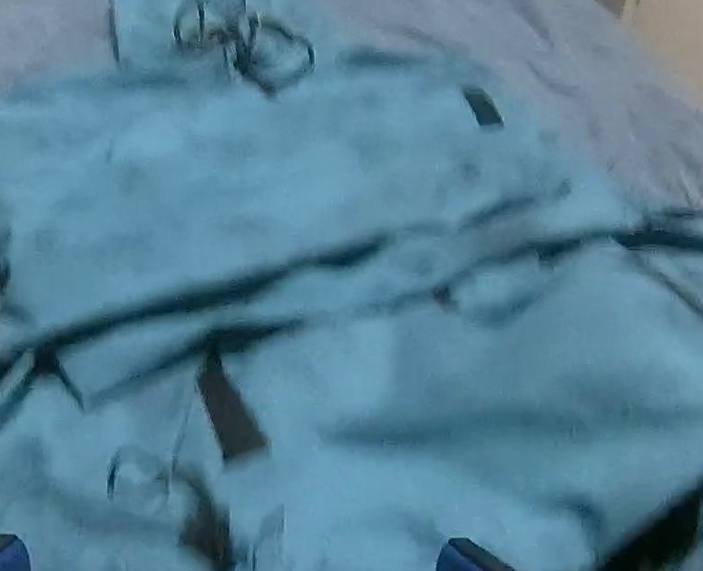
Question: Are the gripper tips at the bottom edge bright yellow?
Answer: No, they're dark blue.

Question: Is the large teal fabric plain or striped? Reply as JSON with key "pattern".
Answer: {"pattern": "plain"}

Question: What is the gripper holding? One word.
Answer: Nothing

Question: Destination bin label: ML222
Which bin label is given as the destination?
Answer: The destination bin label is ML222.

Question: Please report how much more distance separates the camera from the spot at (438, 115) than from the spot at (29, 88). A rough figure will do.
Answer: Just about 10 cm.

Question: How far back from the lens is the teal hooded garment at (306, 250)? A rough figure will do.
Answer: Somewhere near 51 cm.

